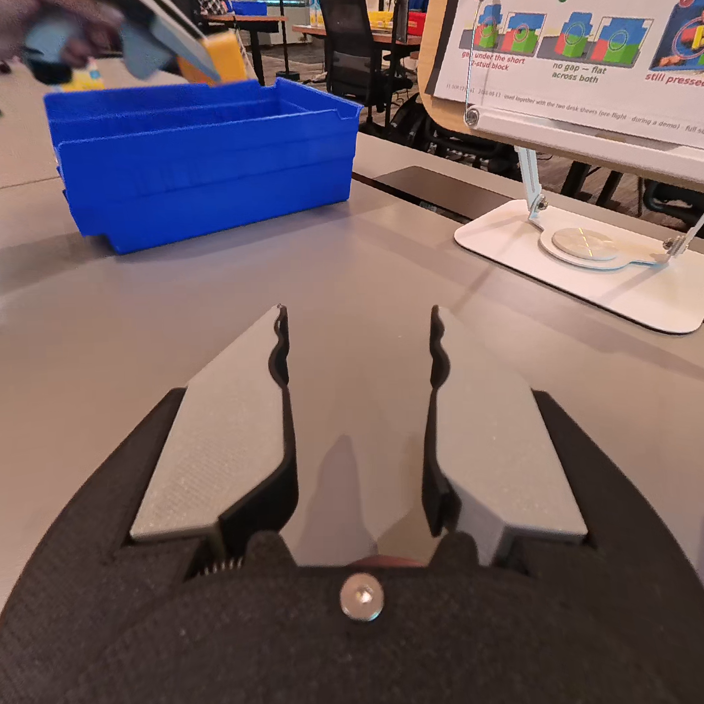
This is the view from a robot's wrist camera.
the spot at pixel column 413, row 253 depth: 36.8 cm
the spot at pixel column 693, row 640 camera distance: 4.9 cm
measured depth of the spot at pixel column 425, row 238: 39.0 cm
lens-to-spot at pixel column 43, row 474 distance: 19.9 cm
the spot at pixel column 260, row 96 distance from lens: 50.7 cm
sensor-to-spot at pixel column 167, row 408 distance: 8.7 cm
